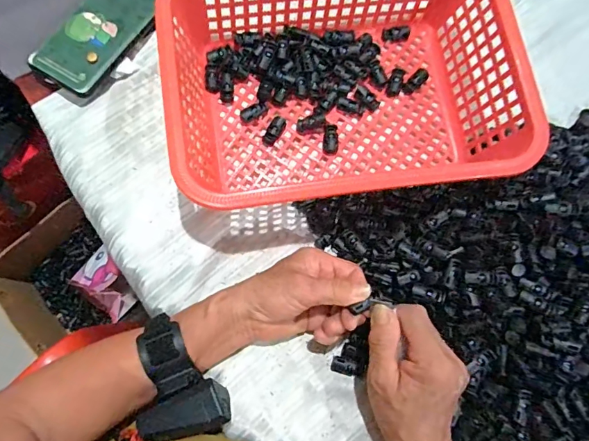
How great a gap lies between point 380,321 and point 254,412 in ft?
0.45

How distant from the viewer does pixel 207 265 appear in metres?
0.39

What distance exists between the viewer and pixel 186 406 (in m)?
0.33

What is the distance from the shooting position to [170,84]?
339 mm

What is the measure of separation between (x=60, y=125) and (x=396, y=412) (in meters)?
0.39

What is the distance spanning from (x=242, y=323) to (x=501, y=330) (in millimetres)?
212

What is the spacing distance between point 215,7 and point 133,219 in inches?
8.33

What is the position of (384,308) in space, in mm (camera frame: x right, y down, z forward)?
(68, 68, 335)

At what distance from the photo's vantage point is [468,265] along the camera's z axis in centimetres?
37.1

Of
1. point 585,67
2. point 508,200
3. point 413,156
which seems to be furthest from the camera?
point 585,67

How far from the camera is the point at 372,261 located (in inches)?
15.27

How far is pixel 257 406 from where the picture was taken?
0.37 m

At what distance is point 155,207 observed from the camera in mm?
397

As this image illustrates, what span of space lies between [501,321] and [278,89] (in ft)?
0.94

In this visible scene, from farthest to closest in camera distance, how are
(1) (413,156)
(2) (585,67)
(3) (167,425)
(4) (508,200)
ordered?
(2) (585,67) > (1) (413,156) > (4) (508,200) > (3) (167,425)

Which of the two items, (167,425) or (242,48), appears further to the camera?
(242,48)

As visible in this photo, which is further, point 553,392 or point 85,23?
point 85,23

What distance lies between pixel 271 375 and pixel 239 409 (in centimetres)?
3.9

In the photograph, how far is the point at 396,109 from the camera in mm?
437

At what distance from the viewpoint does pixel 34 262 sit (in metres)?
0.80

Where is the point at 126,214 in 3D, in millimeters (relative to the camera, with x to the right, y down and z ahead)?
(-159, -6, 393)

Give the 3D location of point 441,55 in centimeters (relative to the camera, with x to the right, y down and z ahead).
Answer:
(14.6, -16.6, 44.8)

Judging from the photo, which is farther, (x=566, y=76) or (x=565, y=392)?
(x=566, y=76)
